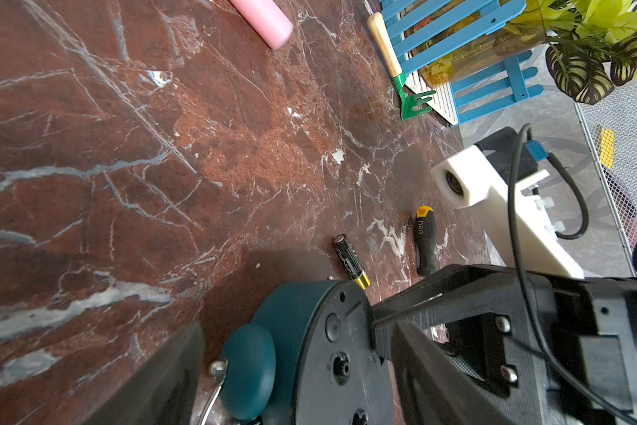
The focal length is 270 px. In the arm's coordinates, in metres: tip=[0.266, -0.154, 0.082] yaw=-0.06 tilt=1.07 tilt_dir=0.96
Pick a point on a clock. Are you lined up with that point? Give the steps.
Clock: at (288, 315)
Where the gripper would land if lowered vertically: (202, 324)
Offset right in the picture ~ 0.027 m
Offset up in the picture ~ 0.005 m
Picture right, in the arm's axes = (cos(yaw), sin(yaw)) = (cos(-0.06), sin(-0.06)) = (0.998, -0.060)
Picture up, in the arm's axes = (-sin(yaw), cos(yaw)) = (0.060, 0.998)
Move = offset right * picture right + offset up * picture up = 0.027 * (0.998, -0.060) + 0.005 * (0.060, 0.998) = (0.027, 0.003) m
Target = tip + move = (0.266, -0.154) + (0.027, 0.003) = (0.293, -0.151) m
Distance to move = sqrt(0.027**2 + 0.003**2) = 0.027 m
Lined up (within 0.02 m)? 0.027 >= 0.02, so no
